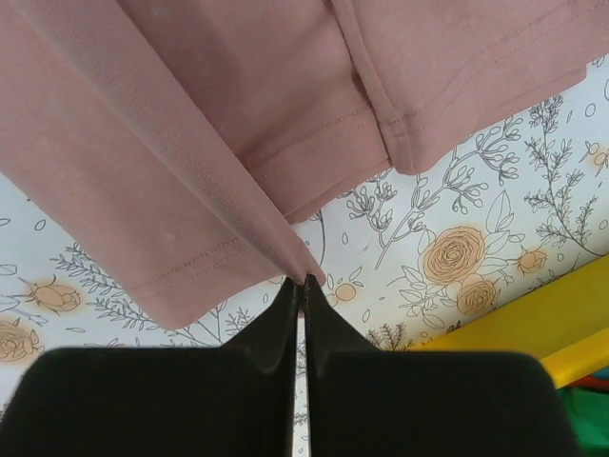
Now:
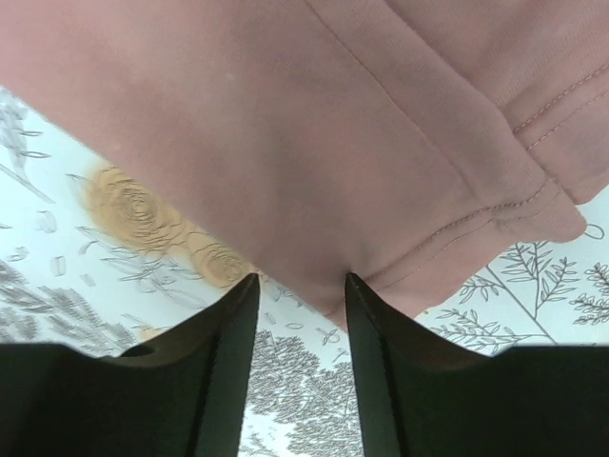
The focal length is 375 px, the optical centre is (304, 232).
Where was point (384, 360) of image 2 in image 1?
on the gripper
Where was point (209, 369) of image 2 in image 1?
on the gripper
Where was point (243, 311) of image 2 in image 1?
on the gripper
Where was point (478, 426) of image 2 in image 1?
on the gripper
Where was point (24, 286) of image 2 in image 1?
out of view
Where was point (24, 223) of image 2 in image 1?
out of view
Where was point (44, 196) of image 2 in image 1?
out of view
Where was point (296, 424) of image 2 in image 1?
out of view
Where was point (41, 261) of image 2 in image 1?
out of view
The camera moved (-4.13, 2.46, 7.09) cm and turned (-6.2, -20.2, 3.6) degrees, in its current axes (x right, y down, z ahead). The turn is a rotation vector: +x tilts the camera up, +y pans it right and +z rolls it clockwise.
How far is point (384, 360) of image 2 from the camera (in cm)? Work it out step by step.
In image 1: it moves with the camera, so can't triangulate
Depth by eye ≈ 7.4 cm
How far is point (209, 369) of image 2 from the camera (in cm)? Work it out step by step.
In image 1: it moves with the camera, so can't triangulate
Depth by eye ≈ 7.1 cm
